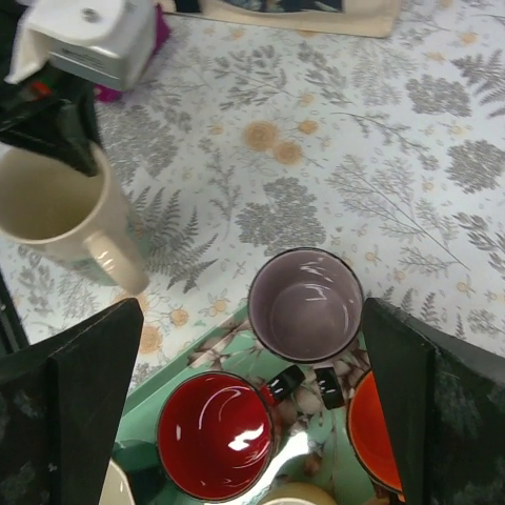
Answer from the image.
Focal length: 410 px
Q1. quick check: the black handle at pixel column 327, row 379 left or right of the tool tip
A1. Right.

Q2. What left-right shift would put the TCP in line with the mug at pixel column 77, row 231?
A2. 12.3 centimetres to the left.

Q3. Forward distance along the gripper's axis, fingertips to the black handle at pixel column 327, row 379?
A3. 4.5 centimetres.

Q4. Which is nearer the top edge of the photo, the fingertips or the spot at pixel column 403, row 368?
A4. The fingertips.

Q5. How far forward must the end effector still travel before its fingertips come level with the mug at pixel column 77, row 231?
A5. 12.0 centimetres.

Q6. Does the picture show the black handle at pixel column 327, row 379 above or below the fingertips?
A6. Below.

